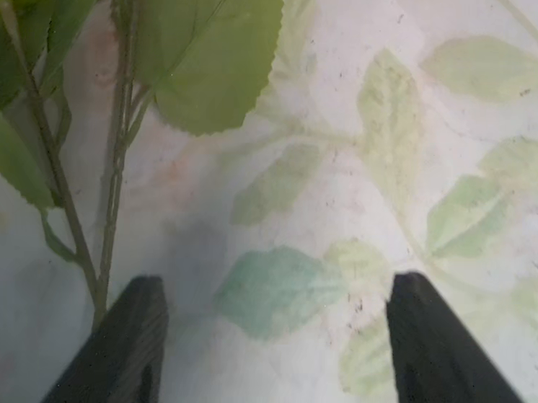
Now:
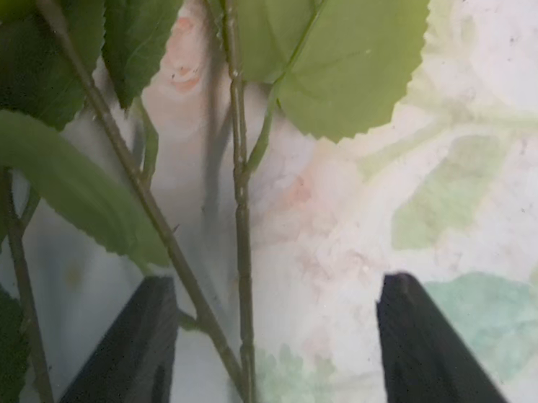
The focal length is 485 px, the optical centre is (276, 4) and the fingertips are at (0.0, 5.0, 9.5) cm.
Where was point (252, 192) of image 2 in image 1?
[132, 167]
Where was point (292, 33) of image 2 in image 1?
[175, 50]
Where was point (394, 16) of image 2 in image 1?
[252, 46]
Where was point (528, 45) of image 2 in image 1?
[351, 80]
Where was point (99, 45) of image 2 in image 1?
[42, 45]
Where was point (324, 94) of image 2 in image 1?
[193, 99]
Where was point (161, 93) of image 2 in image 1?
[86, 87]
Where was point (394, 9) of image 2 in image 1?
[252, 42]
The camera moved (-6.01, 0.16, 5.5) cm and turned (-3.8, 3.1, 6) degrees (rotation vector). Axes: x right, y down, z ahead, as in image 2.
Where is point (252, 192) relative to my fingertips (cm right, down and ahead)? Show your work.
Match in image 1: (132, 167)
Lens distortion: small
With the camera's turn undone = (132, 167) rotated by (3.8, -3.1, -6) degrees = (123, 150)
Shift in x = 123 − 252 = -129 px
Pixels from centre = 123 − 276 = -153 px
Depth = (focal length × move right − pixels from centre × move ahead) / shift = (485 × (-6.01) − (-153) × 5.5) / (-129) = (-2914.85 − (-841.5)) / (-129) = -2073.35 / (-129) = 16.1 cm
Right of the camera ≈ -0.8 cm
Down from the camera ≈ 5.8 cm
Offset = (right, down, depth) − fingertips = (-0.8, 5.8, 16.1) − (0.0, 5.0, 9.5) = (-0.8, 0.8, 6.6) cm
Would the fingertips close on that exact spot? no
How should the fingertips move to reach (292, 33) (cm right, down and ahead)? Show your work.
Match in image 1: (175, 50)
Lens distortion: small
With the camera's turn undone = (175, 50) rotated by (3.8, -3.1, -6) degrees = (152, 30)
Shift in x = 152 − 292 = -140 px
Pixels from centre = 152 − 276 = -124 px
Depth = (focal length × move right − pixels from centre × move ahead) / shift = (485 × (-6.01) − (-124) × 5.5) / (-140) = (-2914.85 − (-682)) / (-140) = -2232.85 / (-140) = 15.9 cm
Right of the camera = (x − centre x) × depth / focal length = (292 − 276) × 15.9 / 485 = 0.5 cm
Down from the camera = (y − centre y) × depth / focal length = (33 − 4) × 15.9 / 485 = 1.0 cm
Offset = (right, down, depth) − fingertips = (0.5, 1.0, 15.9) − (0.0, 5.0, 9.5) = (0.5, -4.0, 6.4) cm
Would the fingertips close on that exact spot? no
